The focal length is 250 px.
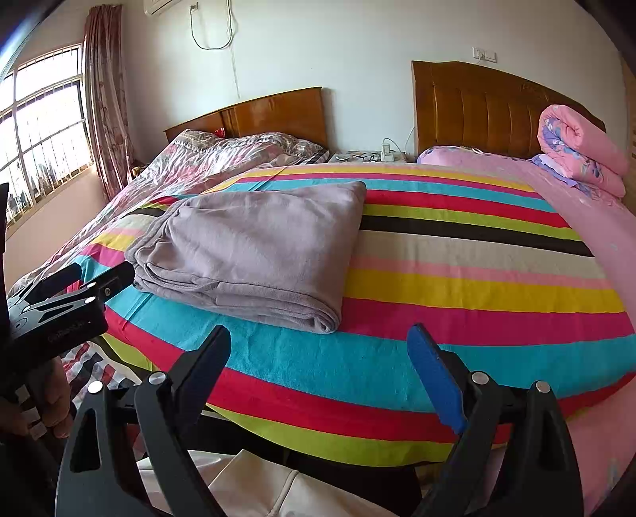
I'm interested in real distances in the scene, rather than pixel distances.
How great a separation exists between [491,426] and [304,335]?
187 mm

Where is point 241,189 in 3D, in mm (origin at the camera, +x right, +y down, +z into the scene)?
(-197, -183, 569)

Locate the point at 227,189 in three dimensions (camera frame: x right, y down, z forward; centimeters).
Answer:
(-24.6, -19.4, 59.1)

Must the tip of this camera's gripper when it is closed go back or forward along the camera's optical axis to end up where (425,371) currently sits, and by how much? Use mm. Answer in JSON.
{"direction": "back", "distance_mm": 38}

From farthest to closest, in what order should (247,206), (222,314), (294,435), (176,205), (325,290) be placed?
1. (176,205)
2. (247,206)
3. (222,314)
4. (325,290)
5. (294,435)

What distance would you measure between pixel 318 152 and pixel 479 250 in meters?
1.45

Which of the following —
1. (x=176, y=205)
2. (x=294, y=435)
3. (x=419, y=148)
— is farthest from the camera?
(x=419, y=148)

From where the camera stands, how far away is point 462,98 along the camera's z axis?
41.67 inches

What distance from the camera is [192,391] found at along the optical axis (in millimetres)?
69

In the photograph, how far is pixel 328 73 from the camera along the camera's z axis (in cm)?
129.6

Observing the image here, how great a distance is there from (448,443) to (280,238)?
25.1cm

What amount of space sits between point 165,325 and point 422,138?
1.61 meters

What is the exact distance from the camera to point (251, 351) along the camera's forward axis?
8.34 inches

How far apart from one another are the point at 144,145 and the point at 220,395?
284.1 centimetres

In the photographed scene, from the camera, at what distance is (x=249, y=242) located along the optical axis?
262mm

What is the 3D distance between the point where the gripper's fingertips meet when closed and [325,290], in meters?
0.08

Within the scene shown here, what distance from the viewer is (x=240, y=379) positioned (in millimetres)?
189

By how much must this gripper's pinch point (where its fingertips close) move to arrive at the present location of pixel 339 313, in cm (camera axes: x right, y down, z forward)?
(1.5, 0.6, 7.8)

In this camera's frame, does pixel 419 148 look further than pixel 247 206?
Yes

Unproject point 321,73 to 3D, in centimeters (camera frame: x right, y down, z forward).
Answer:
(0.5, -129.4, 130.7)

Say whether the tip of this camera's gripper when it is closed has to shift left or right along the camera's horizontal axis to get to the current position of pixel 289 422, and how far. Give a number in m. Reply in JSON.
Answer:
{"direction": "left", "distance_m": 0.025}

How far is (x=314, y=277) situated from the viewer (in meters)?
0.21

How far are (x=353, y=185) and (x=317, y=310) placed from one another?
0.833ft

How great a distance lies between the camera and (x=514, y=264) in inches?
9.72

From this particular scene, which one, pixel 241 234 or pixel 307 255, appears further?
pixel 241 234

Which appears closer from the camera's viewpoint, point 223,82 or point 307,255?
point 307,255

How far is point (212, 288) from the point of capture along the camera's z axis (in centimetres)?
22.0
